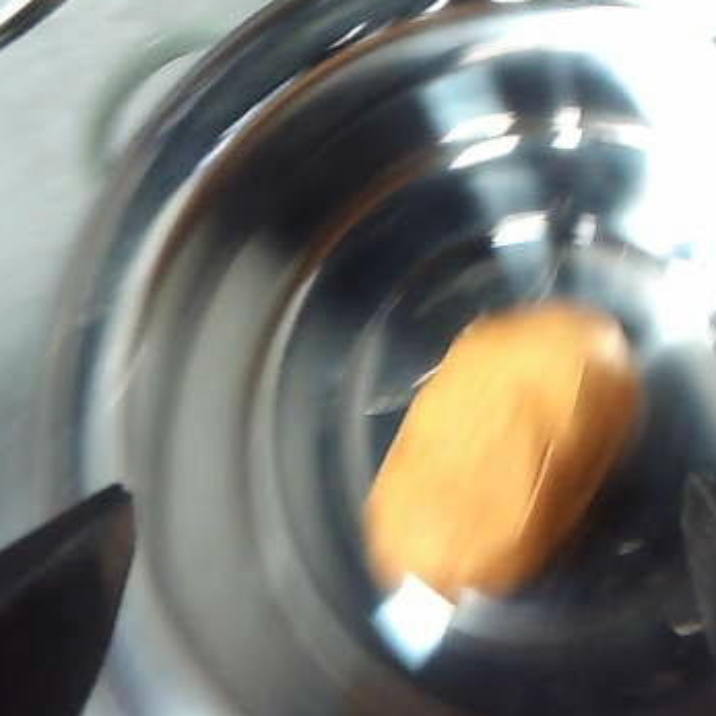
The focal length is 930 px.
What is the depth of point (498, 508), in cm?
23.8
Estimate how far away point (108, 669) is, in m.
0.227
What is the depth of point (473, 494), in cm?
24.0
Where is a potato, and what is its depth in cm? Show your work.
Location: (506, 448)
Opposite edges: (423, 580), (587, 308)
Apparent size = √((587 − 423)² + (580 − 308)²) = 318 px
Physical size ≈ 8.6 cm
Depth = focal length × physical size ÷ apparent size = 930 × 8.6 ÷ 318 = 25.2 cm
